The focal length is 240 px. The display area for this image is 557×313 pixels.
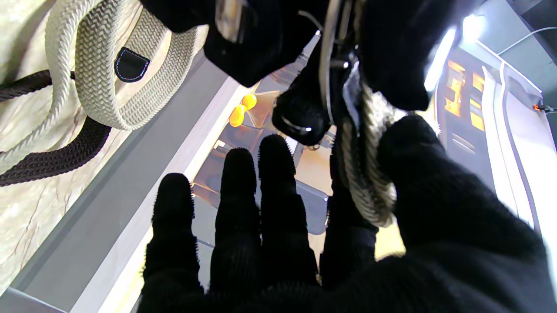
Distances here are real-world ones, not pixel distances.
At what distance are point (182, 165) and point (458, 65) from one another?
1.001 m

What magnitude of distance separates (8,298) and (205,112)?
15.04 inches

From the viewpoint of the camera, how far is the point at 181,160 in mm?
423

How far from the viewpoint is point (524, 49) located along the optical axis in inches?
95.97

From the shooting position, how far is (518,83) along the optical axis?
37.91 inches

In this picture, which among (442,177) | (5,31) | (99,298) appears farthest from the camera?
(99,298)

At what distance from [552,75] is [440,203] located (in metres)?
3.733

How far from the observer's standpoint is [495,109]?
0.820 metres

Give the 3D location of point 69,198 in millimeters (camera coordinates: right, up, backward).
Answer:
(-301, -60, -338)

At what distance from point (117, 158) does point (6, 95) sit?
0.880 feet

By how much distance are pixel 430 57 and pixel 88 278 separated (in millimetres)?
446

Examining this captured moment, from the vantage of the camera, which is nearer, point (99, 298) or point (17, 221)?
point (17, 221)

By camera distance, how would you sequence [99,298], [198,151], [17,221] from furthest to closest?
[198,151], [99,298], [17,221]

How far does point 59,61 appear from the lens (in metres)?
0.160

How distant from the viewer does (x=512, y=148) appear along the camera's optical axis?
756mm

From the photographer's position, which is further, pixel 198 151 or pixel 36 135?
pixel 198 151

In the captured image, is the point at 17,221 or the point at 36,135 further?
the point at 17,221

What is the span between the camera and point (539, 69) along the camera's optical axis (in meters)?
2.427

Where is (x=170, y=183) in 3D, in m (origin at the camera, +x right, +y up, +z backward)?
(-0.051, -0.013, -0.112)

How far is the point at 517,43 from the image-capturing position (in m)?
2.452

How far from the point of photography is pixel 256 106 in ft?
1.708

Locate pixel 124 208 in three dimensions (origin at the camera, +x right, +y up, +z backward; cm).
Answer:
(-24.1, -8.2, -36.9)

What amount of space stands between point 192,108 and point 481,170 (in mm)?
773
